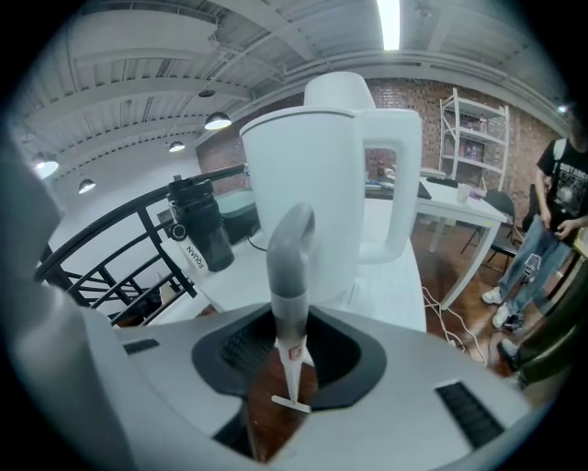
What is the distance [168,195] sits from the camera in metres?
0.186

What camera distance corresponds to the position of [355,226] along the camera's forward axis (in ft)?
0.454

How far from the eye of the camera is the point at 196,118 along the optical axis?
3.079 metres

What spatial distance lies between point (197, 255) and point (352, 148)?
27.9 cm

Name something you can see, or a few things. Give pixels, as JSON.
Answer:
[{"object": "broom", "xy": [292, 262]}]

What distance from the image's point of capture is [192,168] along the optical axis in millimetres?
4713

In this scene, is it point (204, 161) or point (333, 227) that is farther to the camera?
point (204, 161)

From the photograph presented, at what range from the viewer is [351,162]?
0.344ft

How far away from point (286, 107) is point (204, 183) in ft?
11.628

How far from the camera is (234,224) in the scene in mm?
340

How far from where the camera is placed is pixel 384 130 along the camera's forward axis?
0.298 feet

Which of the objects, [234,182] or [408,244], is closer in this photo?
[408,244]

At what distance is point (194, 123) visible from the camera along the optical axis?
3143 mm

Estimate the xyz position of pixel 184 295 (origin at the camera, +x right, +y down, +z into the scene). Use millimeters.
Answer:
(-952, 543, 970)

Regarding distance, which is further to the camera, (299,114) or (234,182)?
(234,182)

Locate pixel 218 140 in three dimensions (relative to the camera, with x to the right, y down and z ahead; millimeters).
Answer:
(-2552, -3184, 3865)

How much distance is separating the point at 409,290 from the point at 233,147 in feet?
16.072

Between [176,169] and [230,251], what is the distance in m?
6.408
